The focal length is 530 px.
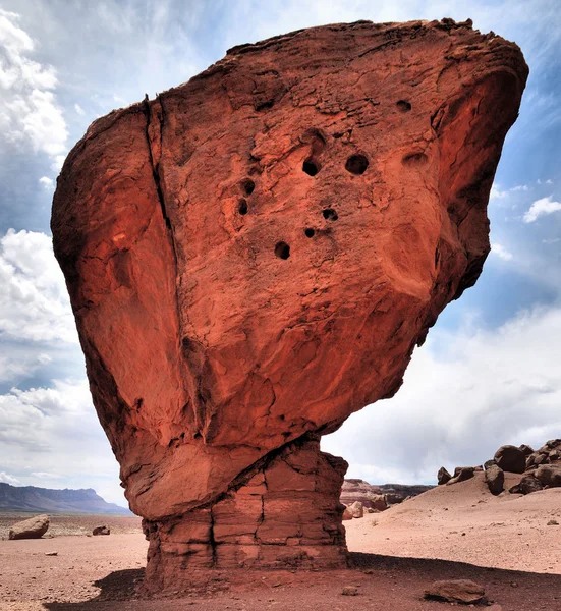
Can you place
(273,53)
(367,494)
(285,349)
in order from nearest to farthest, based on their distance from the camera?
(285,349)
(273,53)
(367,494)

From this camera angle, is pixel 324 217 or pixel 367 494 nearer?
pixel 324 217

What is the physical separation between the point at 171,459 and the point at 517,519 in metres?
14.4

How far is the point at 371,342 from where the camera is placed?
854 centimetres

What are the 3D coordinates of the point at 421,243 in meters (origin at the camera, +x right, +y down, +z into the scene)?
(2.22, -0.97, 8.33)

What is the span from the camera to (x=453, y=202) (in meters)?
10.7

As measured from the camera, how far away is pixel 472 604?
6.81m

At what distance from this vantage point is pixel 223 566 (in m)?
8.52

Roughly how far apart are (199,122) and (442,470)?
29.1 meters

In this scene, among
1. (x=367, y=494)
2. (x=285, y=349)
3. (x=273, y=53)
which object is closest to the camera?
(x=285, y=349)

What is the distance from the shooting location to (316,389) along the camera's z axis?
8.83 m

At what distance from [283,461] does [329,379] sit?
6.07 ft

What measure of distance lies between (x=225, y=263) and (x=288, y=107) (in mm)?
3139

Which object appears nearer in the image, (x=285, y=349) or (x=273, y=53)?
(x=285, y=349)

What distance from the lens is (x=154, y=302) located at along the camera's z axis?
1016 cm

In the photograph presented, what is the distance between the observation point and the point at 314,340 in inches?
324

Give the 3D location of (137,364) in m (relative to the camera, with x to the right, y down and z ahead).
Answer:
(-2.85, 1.17, 10.54)

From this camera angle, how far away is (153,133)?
33.9 feet

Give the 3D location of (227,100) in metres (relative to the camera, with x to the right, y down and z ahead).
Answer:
(-1.01, -3.90, 10.02)

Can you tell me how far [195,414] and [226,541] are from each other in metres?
2.12

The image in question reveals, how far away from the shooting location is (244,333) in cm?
827

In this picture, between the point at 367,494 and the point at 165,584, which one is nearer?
the point at 165,584

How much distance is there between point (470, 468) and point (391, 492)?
57.3ft
